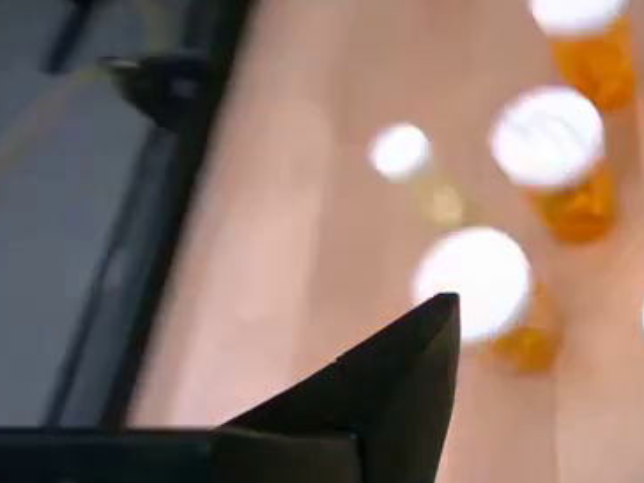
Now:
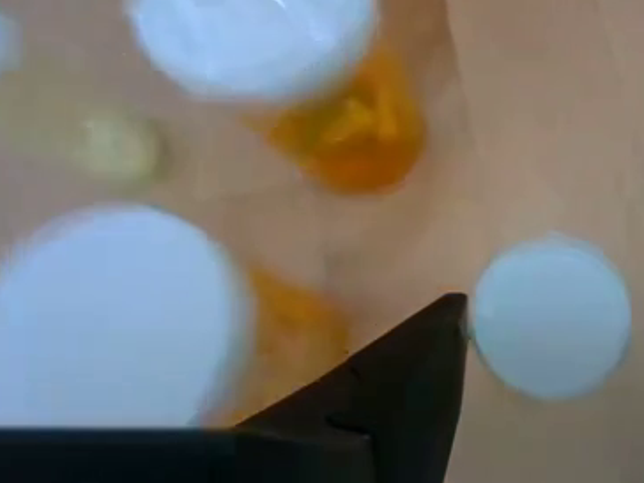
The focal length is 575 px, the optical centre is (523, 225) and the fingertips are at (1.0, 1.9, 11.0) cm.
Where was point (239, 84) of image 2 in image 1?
[534, 178]
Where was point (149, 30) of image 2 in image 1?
[498, 150]
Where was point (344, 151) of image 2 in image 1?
[571, 219]
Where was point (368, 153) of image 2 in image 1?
[584, 221]
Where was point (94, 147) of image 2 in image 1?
[436, 205]
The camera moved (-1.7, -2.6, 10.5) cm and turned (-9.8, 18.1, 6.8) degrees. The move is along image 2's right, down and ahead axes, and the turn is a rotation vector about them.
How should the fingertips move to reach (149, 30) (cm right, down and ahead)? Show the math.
Same point in image 1: (498, 150)
Lens distortion: small
With the camera's turn undone = (498, 150) rotated by (9.8, -18.1, -6.8) degrees = (286, 52)
Parallax in x = 286 − 149 = 137 px
Pixels from centre = 286 − 523 = -237 px
Depth = (focal length × move right − pixels from centre × move ahead) ÷ parallax = (575 × (-1.7) − (-237) × 10.5) ÷ 137 = (-977.5 − (-2488.5)) ÷ 137 = 1511 ÷ 137 = 11.0 cm
Right of the camera ≈ -7.3 cm
Down from the camera ≈ -3.8 cm
Offset = (right, down, depth) − fingertips = (-7.3, -3.8, 11.0) − (1.0, 1.9, 11.0) = (-8.3, -5.7, 0.0) cm
Between the fingers? no
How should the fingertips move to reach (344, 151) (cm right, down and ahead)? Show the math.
Same point in image 1: (571, 219)
Lens distortion: small
With the camera's turn undone = (571, 219) rotated by (9.8, -18.1, -6.8) degrees = (379, 123)
Parallax in x = 379 − 344 = 35 px
Pixels from centre = 379 − 523 = -144 px
Depth = (focal length × move right − pixels from centre × move ahead) ÷ parallax = (575 × (-1.7) − (-144) × 10.5) ÷ 35 = (-977.5 − (-1512)) ÷ 35 = 534.5 ÷ 35 = 15.3 cm
Right of the camera = (x − centre x) × depth ÷ focal length = (344 − 523) × 15.3 ÷ 575 = -4.8 cm
Down from the camera = (y − centre y) × depth ÷ focal length = (151 − 225) × 15.3 ÷ 575 = -2.0 cm
Offset = (right, down, depth) − fingertips = (-4.8, -2.0, 15.3) − (1.0, 1.9, 11.0) = (-5.8, -3.9, 4.3) cm
Between the fingers? no
